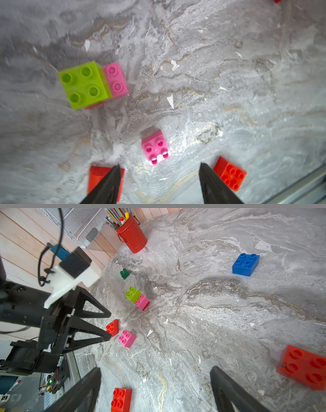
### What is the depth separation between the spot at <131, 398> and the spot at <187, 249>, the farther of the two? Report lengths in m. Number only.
0.123

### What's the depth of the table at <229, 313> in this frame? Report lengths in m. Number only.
0.210

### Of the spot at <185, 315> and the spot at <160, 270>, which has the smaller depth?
spot at <185, 315>

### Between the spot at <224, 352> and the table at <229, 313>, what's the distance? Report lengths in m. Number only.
0.067

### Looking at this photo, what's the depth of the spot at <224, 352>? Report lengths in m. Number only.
0.187

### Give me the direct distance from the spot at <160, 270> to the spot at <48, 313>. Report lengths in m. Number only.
0.302

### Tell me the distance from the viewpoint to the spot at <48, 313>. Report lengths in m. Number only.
0.165

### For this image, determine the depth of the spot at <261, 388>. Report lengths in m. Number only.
0.149

